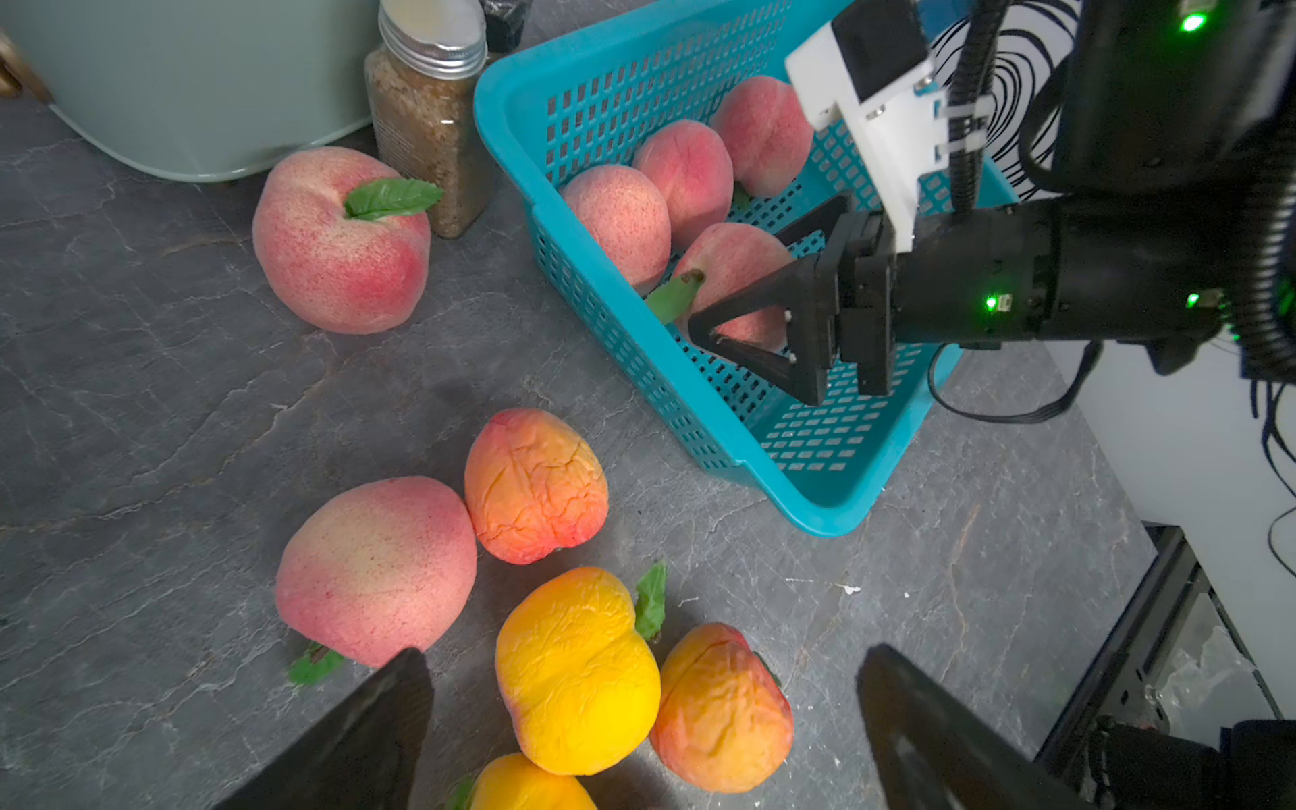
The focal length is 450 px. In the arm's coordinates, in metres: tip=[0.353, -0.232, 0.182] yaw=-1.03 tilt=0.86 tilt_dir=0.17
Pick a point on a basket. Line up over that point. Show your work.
Basket: pixel (495, 105)
Spot straight below the gripper: (540, 617)
Gap right in the picture ≈ -0.043 m
Gap up in the picture ≈ 0.200 m
Picture right, in the arm's axes = (cos(yaw), sin(yaw)) = (cos(-1.03), sin(-1.03)) = (0.515, -0.857)
Picture up, in the arm's axes = (-sin(yaw), cos(yaw)) = (0.857, 0.515)
Move = gap right × picture right + gap up × picture up = -0.043 × (0.515, -0.857) + 0.200 × (0.857, 0.515) = (0.149, 0.140) m
New position = tip + move = (0.353, -0.232) + (0.149, 0.140) = (0.502, -0.092) m
Length of the move = √(0.149² + 0.140²) = 0.204 m
Lined up before moving (within 0.02 m)? 0.204 ≥ 0.02, so no
